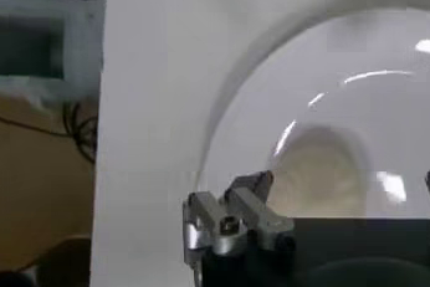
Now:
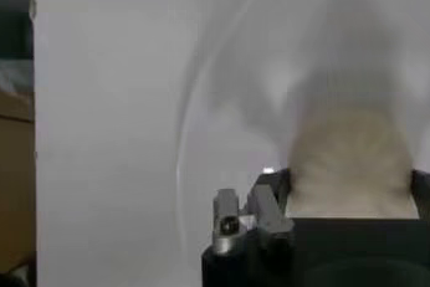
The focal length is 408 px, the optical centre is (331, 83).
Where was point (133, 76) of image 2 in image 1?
[171, 117]
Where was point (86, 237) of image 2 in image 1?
[129, 235]
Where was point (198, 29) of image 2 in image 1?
[220, 84]
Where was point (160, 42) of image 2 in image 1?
[192, 93]
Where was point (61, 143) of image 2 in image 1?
[115, 164]
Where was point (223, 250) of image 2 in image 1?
on the gripper
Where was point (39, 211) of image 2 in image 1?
[96, 214]
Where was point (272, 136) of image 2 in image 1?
[270, 165]
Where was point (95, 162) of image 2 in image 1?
[139, 179]
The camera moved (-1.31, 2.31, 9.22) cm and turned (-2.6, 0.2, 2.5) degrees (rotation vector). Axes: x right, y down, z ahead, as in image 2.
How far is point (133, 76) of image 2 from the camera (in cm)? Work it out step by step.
Match in image 1: (171, 117)
Lens distortion: small
Corrected for the turn = (171, 117) rotated by (2.6, -0.2, -2.5) degrees = (171, 105)
Disparity in x = 171 - 133 = 38 px
Pixels from centre = 171 - 331 = -160 px
Depth = (focal length · move right - pixels from centre · move ahead) / disparity = (408 · (-1.31) - (-160) · 9.22) / 38 = (-534.48 - (-1475.2)) / 38 = 940.72 / 38 = 24.8 cm
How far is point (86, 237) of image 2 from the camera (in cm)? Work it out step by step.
Match in image 1: (129, 235)
Lens distortion: small
Corrected for the turn = (129, 235) rotated by (2.6, -0.2, -2.5) degrees = (137, 223)
Disparity in x = 137 - 86 = 51 px
Pixels from centre = 137 - 331 = -194 px
Depth = (focal length · move right - pixels from centre · move ahead) / disparity = (408 · (-1.31) - (-194) · 9.22) / 51 = (-534.48 - (-1788.68)) / 51 = 1254.2 / 51 = 24.6 cm
